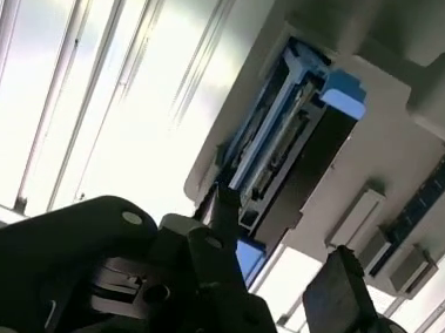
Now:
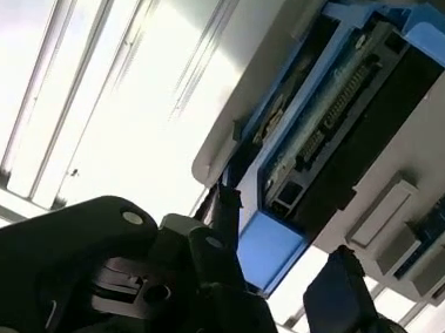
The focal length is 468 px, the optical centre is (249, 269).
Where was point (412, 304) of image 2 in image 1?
[393, 299]
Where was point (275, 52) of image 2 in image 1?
[249, 85]
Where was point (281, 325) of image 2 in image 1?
[278, 324]
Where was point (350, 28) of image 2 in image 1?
[292, 82]
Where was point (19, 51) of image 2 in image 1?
[29, 96]
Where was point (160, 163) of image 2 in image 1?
[156, 185]
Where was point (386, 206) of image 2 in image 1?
[358, 213]
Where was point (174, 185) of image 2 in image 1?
[169, 204]
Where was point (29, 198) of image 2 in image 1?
hidden
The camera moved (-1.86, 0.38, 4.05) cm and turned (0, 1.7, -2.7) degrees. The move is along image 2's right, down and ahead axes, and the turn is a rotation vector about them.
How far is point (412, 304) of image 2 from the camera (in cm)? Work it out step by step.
Same point in image 1: (393, 299)
Lens distortion: small
Corrected for the turn = (393, 299) rotated by (0, -1.7, 2.7) degrees = (376, 305)
Disparity in x = 376 - 412 = -36 px
Pixels from centre = 376 - 249 = 127 px
Depth = (focal length * move right - pixels from centre * move ahead) / disparity = (468 * (-1.86) - 127 * 4.05) / (-36) = (-870.48 - 514.35) / (-36) = -1384.83 / (-36) = 38.5 cm
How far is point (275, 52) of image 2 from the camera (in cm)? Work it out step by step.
Same point in image 1: (249, 85)
Lens distortion: small
Corrected for the turn = (249, 85) rotated by (0, -1.7, 2.7) degrees = (244, 85)
Disparity in y = 85 - 52 = 33 px
Pixels from centre = 85 - 269 = -184 px
Depth = (focal length * move down - pixels from centre * move ahead) / disparity = (468 * 0.38 - (-184) * 4.05) / 33 = (177.84 - (-745.2)) / 33 = 923.04 / 33 = 28.0 cm
